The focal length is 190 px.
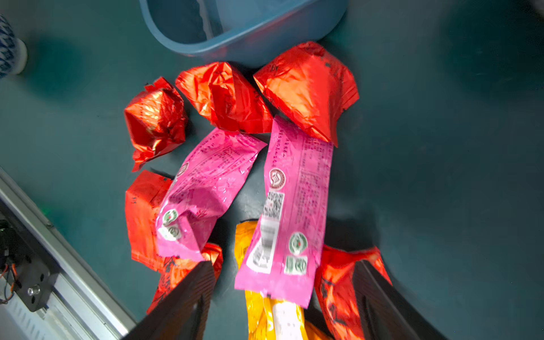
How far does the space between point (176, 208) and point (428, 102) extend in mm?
221

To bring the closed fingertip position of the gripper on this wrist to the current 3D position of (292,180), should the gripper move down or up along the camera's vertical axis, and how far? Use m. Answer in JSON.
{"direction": "up", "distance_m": 0.042}

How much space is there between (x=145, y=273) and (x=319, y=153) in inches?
9.33

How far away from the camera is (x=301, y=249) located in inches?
5.33

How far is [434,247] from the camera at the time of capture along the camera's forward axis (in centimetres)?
15.3

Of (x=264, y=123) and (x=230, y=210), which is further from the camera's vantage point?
(x=230, y=210)

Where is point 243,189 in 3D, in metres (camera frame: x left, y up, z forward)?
(0.030, -0.020, 0.195)

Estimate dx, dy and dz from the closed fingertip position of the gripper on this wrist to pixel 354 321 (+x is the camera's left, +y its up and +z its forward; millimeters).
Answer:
(-53, -50, 41)

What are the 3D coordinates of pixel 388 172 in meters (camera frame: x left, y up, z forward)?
(-0.099, -0.003, 0.163)

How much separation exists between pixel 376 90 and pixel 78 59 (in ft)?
1.224

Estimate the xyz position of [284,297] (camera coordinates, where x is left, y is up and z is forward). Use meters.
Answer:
(-0.009, -0.085, 0.134)

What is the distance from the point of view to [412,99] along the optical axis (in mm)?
160

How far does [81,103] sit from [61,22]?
11.9 centimetres

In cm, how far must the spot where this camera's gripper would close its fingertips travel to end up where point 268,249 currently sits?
4.1

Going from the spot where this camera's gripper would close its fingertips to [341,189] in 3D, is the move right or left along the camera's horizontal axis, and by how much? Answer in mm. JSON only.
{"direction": "right", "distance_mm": 57}

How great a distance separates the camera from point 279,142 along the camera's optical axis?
0.515 feet

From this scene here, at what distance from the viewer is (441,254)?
0.499 feet

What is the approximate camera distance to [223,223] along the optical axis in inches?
7.89

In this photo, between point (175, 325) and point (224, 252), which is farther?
point (224, 252)

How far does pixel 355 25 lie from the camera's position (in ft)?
0.563

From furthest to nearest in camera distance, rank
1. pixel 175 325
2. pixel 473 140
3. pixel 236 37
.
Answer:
1. pixel 473 140
2. pixel 236 37
3. pixel 175 325

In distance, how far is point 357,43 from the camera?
0.171 meters

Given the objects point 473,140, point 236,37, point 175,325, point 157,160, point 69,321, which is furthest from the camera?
point 69,321

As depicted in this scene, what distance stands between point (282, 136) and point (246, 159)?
3.9 centimetres

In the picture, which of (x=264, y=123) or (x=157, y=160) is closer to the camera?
(x=264, y=123)

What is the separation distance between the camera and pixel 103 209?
0.242 metres

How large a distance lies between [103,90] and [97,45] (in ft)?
0.192
